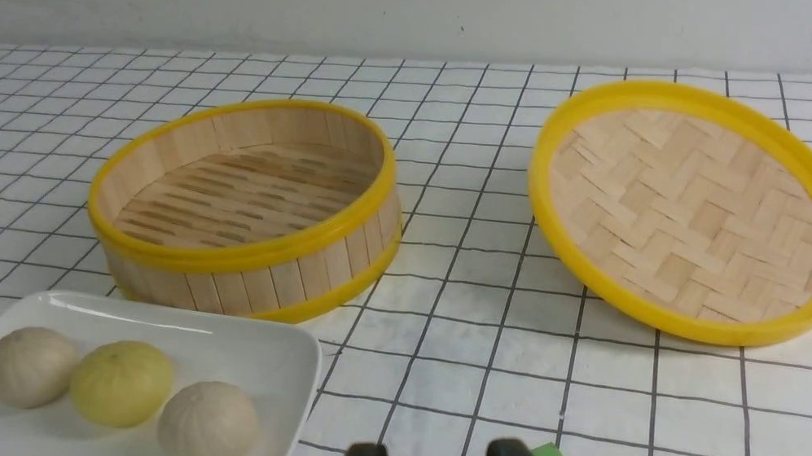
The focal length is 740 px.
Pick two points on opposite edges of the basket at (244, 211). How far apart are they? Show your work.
Physical size ≈ 21.6 cm
Edge pixels: (88, 211), (400, 211)
Size in the image = 400 - 88 = 312 px
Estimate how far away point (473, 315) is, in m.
0.496
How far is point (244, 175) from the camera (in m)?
0.617
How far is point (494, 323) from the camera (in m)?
0.488
